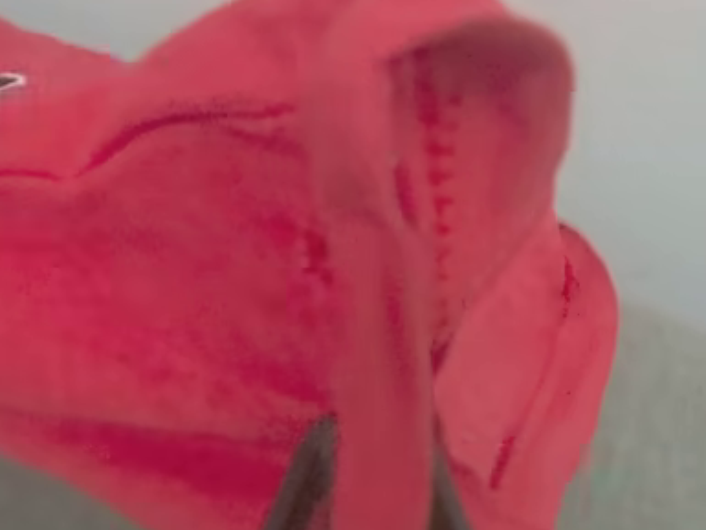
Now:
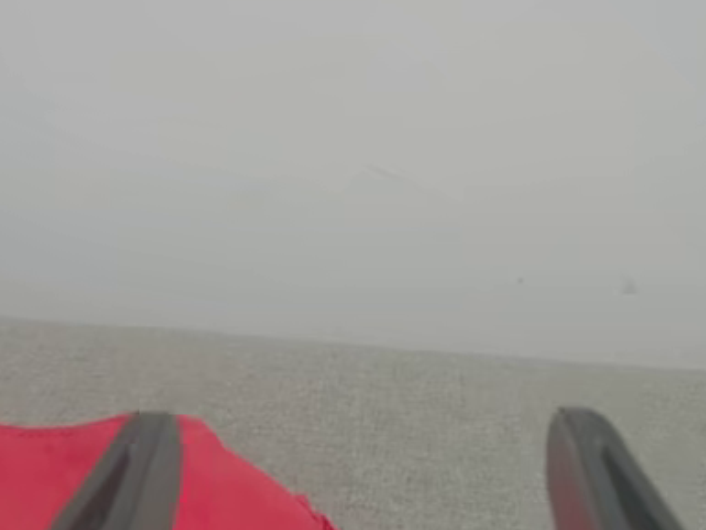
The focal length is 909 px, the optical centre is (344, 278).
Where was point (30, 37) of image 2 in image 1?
out of view
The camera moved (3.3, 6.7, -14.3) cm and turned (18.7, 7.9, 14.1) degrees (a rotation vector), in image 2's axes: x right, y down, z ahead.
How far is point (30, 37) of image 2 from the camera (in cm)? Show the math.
In image 1: out of view, so can't triangulate
Depth ≈ 51.0 cm
